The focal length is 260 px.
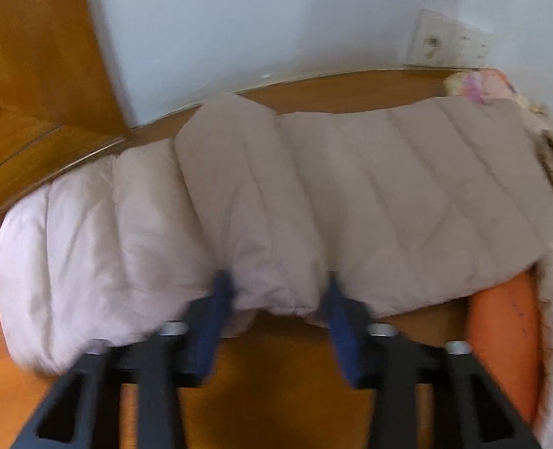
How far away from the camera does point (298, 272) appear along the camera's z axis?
9.8 cm

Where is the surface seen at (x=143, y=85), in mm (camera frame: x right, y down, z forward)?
(-115, -118, 184)

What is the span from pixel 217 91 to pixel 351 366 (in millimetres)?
242

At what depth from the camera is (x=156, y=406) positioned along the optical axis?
4.5 cm

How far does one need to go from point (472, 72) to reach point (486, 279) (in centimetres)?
30.5

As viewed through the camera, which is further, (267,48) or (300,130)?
(267,48)

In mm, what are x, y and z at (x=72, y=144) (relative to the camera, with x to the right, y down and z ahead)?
(-157, -60, 152)

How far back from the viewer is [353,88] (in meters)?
0.234

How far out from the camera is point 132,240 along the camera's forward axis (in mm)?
107

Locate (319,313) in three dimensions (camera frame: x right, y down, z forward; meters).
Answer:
(0.017, 0.035, 0.101)

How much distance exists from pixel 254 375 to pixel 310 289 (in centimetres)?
4.7

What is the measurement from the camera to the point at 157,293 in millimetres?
97

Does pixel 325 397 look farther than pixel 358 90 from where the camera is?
No

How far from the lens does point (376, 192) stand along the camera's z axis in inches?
5.49

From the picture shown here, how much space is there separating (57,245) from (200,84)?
0.597 ft

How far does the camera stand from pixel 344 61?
9.91 inches

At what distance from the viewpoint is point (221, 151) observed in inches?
4.77

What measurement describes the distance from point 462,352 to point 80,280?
152mm

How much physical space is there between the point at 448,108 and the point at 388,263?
159 millimetres

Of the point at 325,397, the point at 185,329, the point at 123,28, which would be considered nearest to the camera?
the point at 185,329

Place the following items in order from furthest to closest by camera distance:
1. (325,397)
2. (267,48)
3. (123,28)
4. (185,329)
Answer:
(267,48)
(123,28)
(325,397)
(185,329)

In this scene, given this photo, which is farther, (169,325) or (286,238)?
(286,238)

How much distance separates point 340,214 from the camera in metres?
0.131
